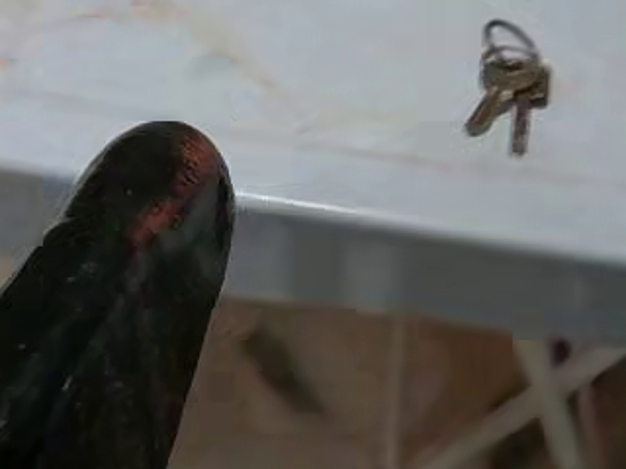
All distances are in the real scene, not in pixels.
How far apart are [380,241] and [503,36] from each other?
0.122 meters

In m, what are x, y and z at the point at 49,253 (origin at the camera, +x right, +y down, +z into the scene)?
(-0.023, 0.001, 0.074)

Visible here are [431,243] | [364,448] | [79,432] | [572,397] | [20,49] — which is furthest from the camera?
[364,448]

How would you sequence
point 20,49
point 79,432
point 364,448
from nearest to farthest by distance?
point 79,432
point 20,49
point 364,448

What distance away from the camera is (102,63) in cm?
26.7

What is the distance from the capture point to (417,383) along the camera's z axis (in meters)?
0.966

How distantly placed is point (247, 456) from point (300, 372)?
0.368 ft

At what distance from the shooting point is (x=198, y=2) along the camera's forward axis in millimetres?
299

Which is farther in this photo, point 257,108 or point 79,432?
point 257,108

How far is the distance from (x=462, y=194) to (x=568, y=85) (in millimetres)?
81

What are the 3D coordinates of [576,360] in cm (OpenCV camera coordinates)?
(19.0, 9.2, 56.5)

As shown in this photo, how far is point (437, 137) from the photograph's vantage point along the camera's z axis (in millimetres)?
253

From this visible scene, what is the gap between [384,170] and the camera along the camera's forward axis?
24.0 centimetres

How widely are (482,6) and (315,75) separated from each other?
9.1 cm

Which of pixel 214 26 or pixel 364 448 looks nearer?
pixel 214 26

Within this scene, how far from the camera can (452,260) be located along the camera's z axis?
227 millimetres

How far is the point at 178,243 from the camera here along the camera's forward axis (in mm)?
84

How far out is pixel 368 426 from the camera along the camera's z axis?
36.79 inches

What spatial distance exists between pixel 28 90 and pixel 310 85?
0.286 feet

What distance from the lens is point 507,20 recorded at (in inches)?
12.24

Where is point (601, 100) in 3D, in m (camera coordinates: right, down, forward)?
(0.105, -0.048, 0.277)

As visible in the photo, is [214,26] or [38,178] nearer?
[38,178]

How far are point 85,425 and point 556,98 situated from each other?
241 mm
